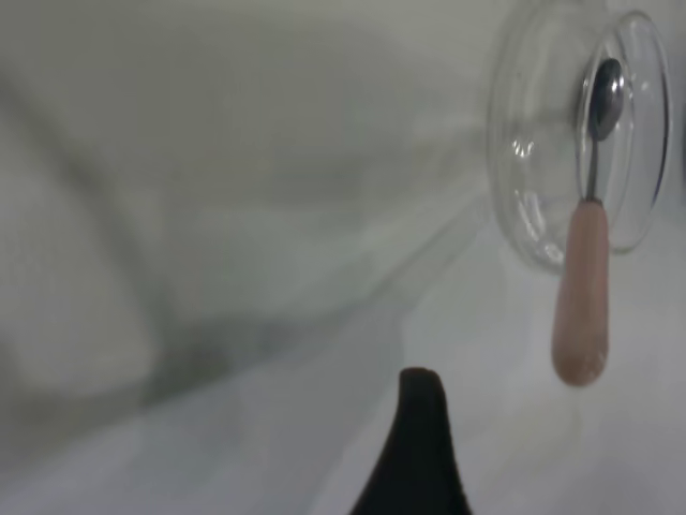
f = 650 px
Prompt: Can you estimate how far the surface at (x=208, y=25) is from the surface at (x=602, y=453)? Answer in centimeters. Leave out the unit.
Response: 25.2

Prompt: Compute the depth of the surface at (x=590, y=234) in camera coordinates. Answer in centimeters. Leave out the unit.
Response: 16.0

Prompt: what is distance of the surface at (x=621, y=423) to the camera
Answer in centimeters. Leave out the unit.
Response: 30.4

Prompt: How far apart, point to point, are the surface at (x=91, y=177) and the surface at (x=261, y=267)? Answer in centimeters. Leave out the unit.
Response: 4.0

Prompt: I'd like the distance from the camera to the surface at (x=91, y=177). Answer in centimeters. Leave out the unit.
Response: 11.0

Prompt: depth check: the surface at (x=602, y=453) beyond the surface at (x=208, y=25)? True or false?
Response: true

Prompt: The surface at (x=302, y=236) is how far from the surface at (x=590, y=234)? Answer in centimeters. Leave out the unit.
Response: 7.0

